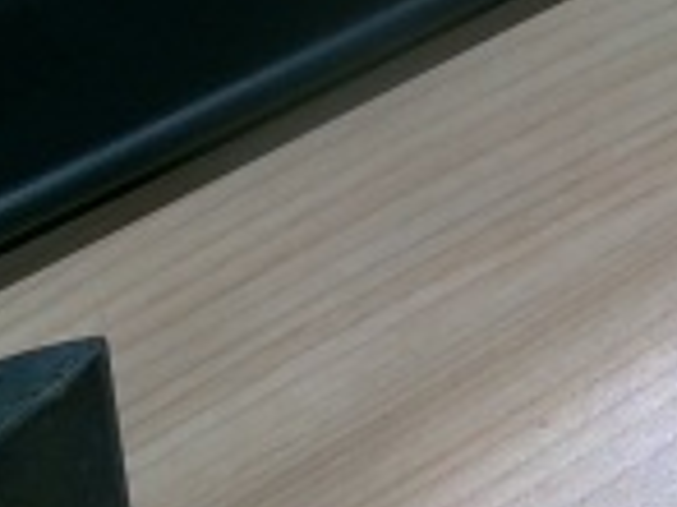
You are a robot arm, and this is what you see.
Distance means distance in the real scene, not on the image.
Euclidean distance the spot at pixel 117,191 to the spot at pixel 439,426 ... 10.0 centimetres
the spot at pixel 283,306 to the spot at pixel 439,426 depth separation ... 2.8 centimetres
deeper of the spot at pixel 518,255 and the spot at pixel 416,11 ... The spot at pixel 416,11
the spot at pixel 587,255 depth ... 18.7 centimetres
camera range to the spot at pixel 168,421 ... 19.0 centimetres
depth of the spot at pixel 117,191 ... 23.5 centimetres
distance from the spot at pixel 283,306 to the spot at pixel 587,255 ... 6.0 centimetres
